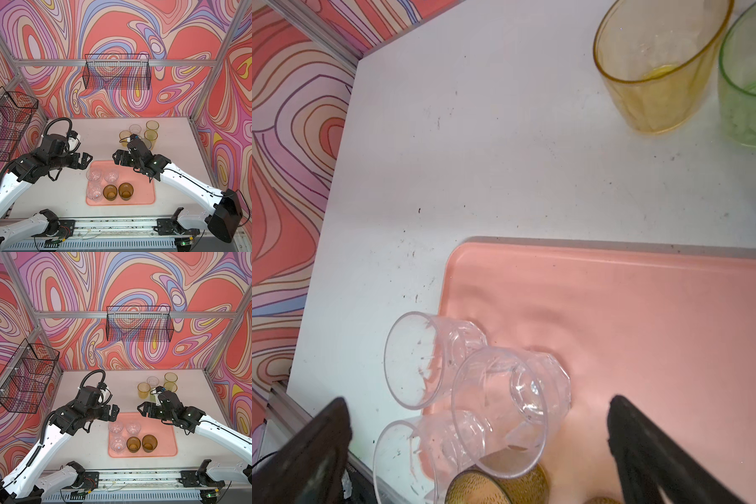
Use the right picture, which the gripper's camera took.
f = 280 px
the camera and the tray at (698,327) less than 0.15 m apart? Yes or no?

No

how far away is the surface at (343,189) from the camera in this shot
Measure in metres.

Approximately 0.561 m.

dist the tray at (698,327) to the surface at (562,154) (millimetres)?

Straight line: 206 mm.

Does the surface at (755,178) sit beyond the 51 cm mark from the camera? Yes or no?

No

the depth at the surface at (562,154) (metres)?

I'd estimate 0.334 m.

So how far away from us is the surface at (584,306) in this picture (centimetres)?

I'd estimate 28.8 cm.

